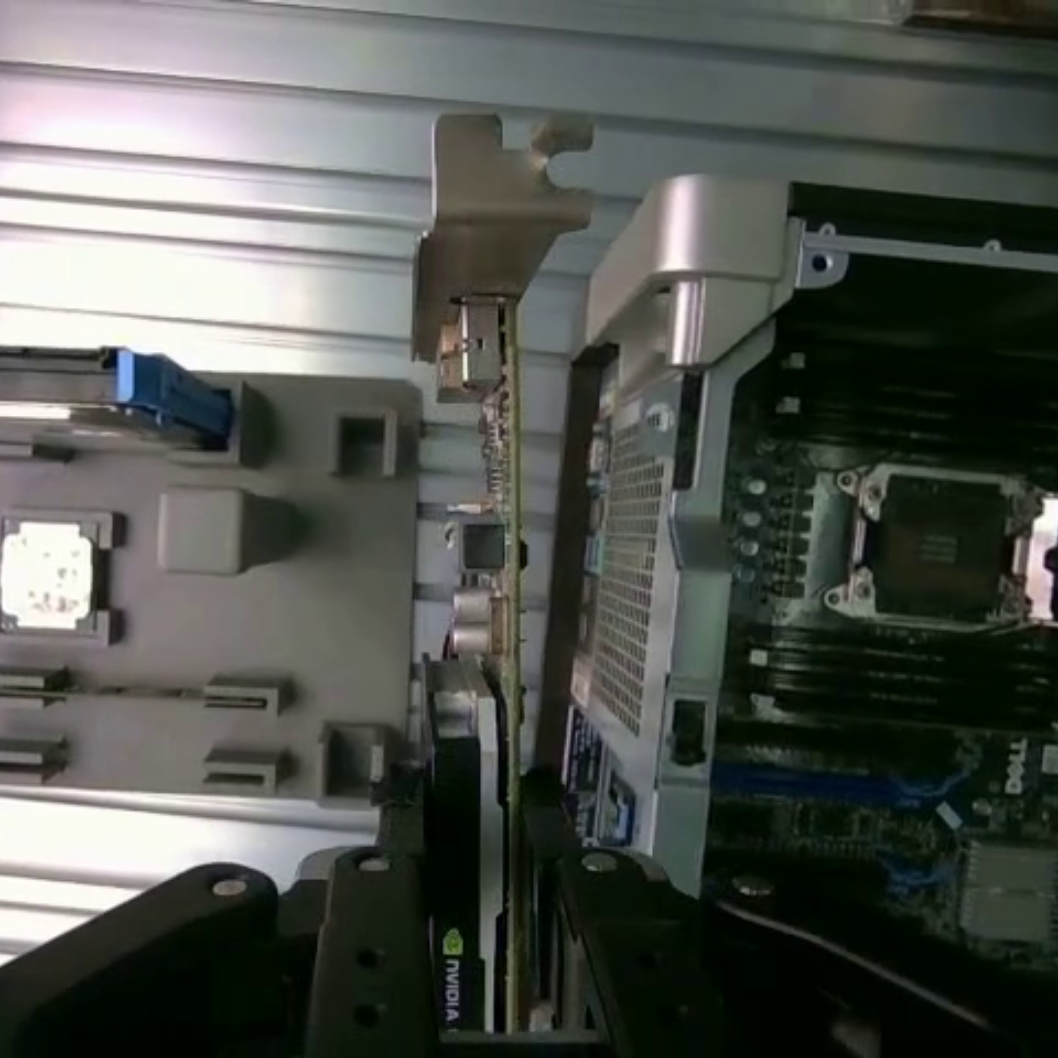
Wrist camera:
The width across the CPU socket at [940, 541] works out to 8.3 centimeters.
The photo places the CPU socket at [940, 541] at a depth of 40.6 centimeters.
